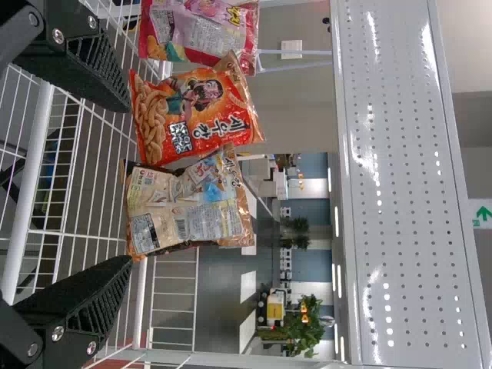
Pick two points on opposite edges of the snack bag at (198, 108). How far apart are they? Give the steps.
True size ≈ 20.1 cm
Opposite edges: (135, 120), (251, 99)
Size in the image = √((251 - 135)² + (120 - 99)²) = 118 px
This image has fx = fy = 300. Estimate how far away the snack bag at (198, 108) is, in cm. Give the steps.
Depth = focal length × true size / size in the image = 300 × 20.1 / 118 = 51.1 cm
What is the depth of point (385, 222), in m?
0.480
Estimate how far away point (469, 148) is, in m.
2.154
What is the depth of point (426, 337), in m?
0.429
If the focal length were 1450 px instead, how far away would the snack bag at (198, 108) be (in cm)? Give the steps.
Depth = focal length × true size / size in the image = 1450 × 20.1 / 118 = 247.0 cm
